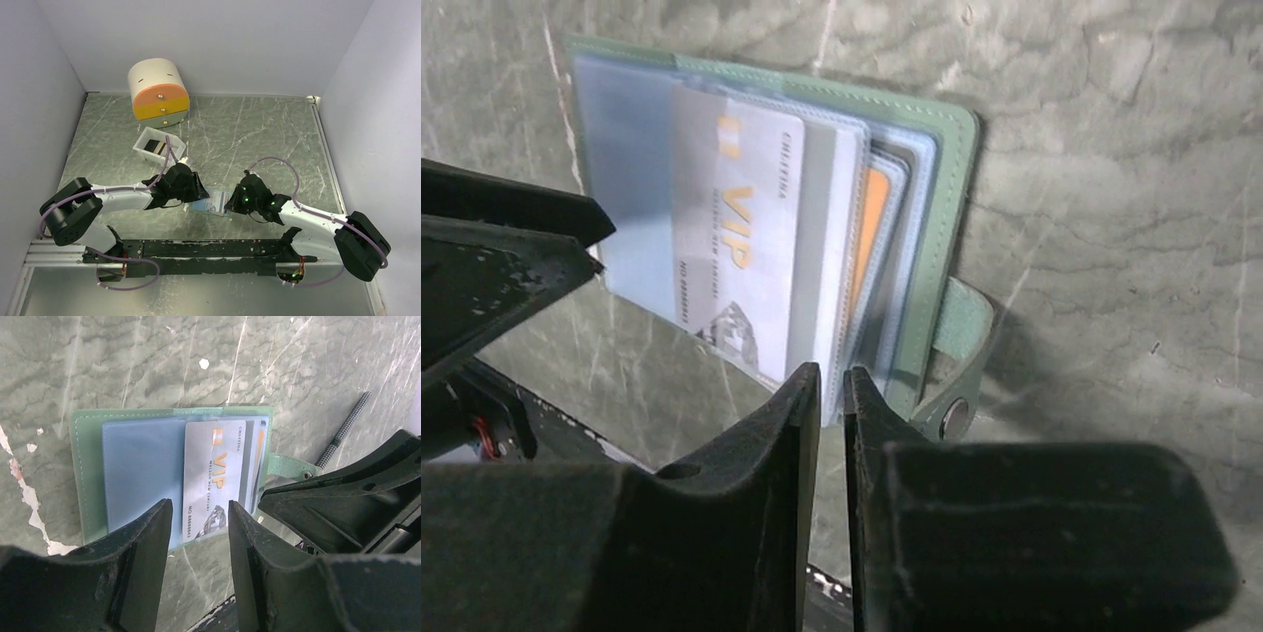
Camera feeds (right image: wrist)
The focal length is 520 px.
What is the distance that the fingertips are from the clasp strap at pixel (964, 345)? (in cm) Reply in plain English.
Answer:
The gap between the jaw tips and the clasp strap at pixel (964, 345) is about 3.5 cm.
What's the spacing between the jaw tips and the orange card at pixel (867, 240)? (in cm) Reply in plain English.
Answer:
The gap from the gripper tips to the orange card at pixel (867, 240) is around 3.9 cm.
